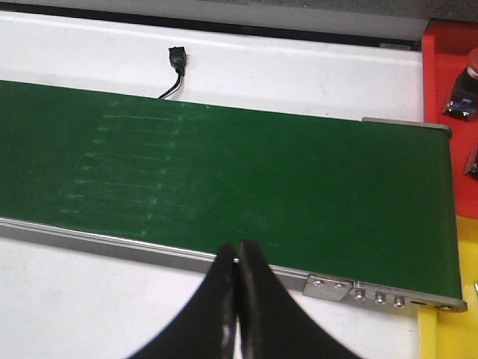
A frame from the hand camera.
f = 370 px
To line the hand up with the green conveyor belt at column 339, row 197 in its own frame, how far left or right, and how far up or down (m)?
0.082 metres to the right and 0.059 metres down
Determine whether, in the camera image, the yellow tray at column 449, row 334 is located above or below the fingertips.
Below
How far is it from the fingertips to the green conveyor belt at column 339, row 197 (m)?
About 0.210 metres
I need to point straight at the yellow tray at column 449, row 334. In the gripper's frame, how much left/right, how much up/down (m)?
0.177 metres to the right and 0.171 metres down
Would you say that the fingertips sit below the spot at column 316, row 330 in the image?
No
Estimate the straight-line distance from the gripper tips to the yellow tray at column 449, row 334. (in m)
About 0.288 metres
